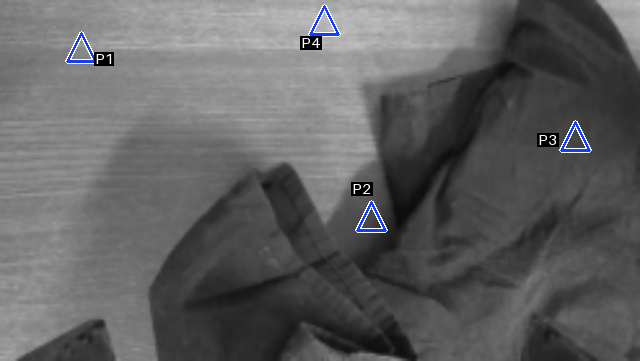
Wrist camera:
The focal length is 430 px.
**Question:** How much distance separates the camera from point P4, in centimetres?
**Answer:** The depth is 35.0cm.

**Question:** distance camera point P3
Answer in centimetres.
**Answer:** It's 32.7cm away.

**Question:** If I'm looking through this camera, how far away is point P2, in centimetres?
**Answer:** I'd estimate 32.2cm.

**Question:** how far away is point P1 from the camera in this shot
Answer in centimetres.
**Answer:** It's roughly 30.9cm from the lens.

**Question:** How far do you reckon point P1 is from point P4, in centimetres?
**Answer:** Close to 18.5cm.

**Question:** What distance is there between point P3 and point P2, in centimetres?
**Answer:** About 17.0cm, straight-line.

